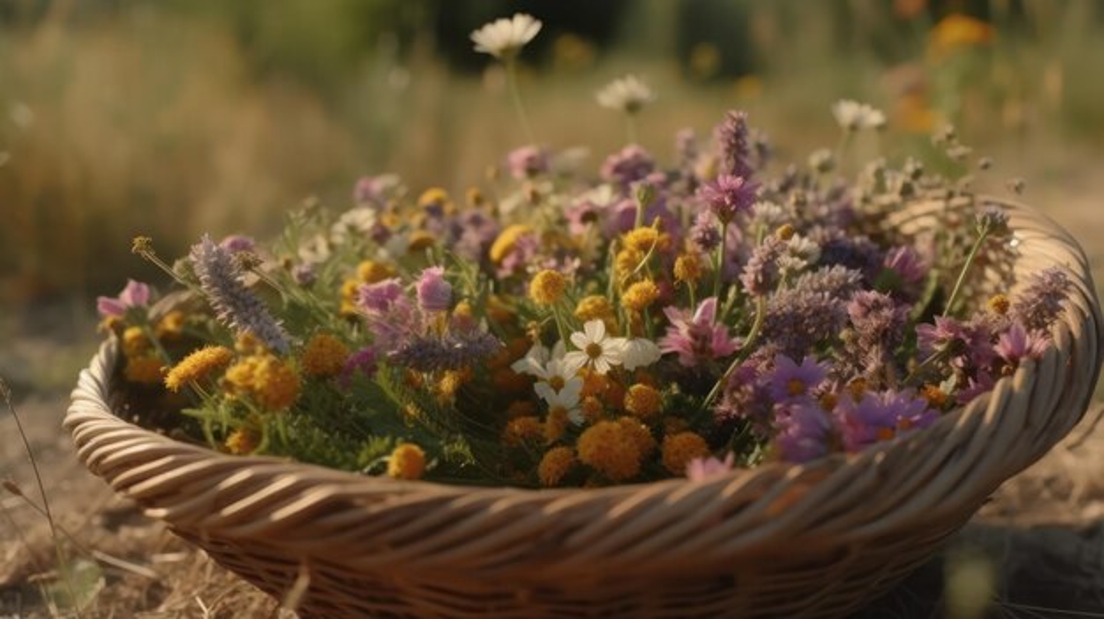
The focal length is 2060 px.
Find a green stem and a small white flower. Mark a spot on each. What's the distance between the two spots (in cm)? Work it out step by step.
Green stem: at (743, 350), depth ≈ 84.3 cm
Small white flower: at (507, 36), depth ≈ 99.6 cm
Gap across the image ≈ 17.9 cm
Depth gap = 99.6 − 84.3 = 15.3 cm
Straight-line distance = √(gap across the image² + depth gap²) = √(17.9² + 15.3²) = 23.5 cm
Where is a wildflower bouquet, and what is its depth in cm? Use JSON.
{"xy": [595, 318], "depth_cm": 87.7}
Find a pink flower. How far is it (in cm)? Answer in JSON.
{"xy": [697, 335], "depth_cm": 81.6}
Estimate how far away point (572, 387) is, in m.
0.842
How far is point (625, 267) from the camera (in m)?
0.894
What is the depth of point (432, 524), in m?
0.724
